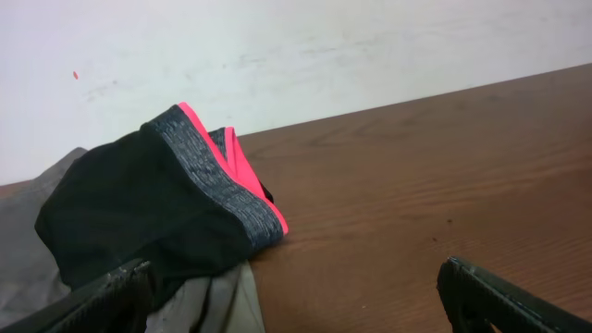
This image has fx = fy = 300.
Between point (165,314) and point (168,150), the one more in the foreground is point (165,314).
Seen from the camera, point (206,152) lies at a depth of 31 cm.
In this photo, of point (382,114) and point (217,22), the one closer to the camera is point (217,22).
